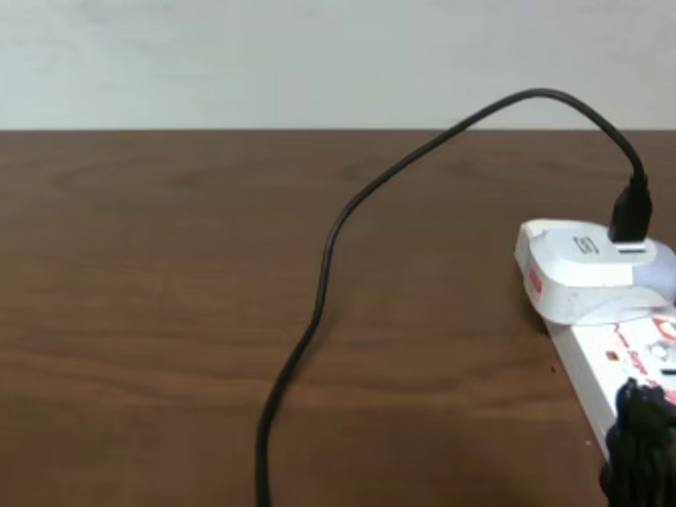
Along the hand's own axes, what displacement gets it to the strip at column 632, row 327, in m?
0.178 m to the right, 0.105 m down, 0.203 m forward

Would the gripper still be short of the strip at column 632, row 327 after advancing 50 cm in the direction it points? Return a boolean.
false

